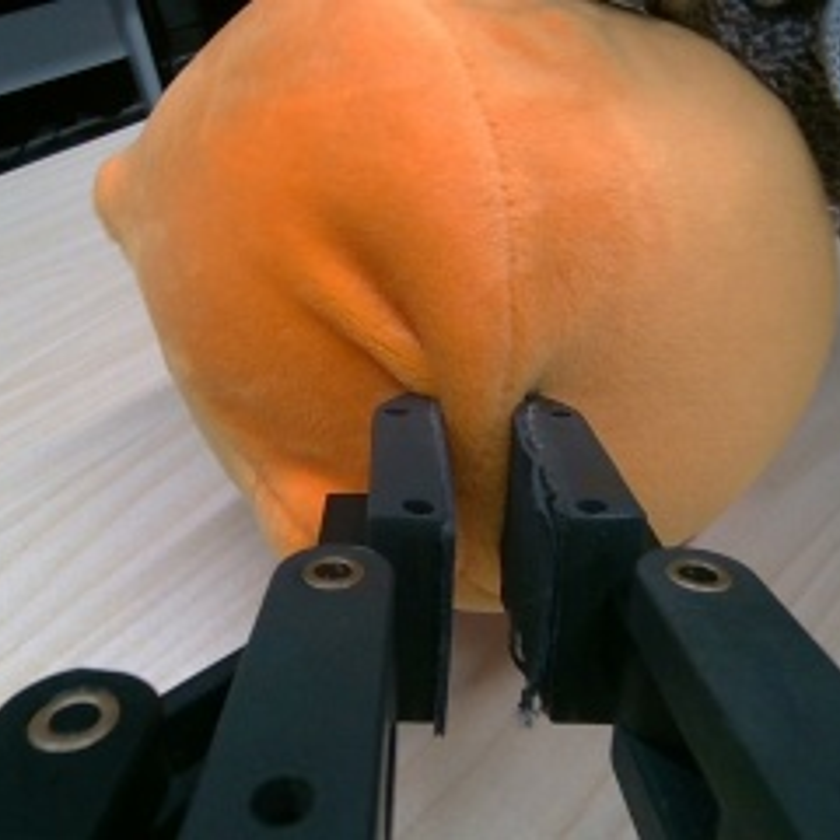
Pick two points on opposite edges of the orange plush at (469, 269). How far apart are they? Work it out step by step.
Real size ≈ 11.7 cm
Edge pixels: (187, 397), (793, 125)
Size in pixels = √((793 - 187)² + (397 - 125)²) = 664 px
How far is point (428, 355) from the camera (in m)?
0.10
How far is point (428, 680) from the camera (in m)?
0.08
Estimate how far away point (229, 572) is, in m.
0.17
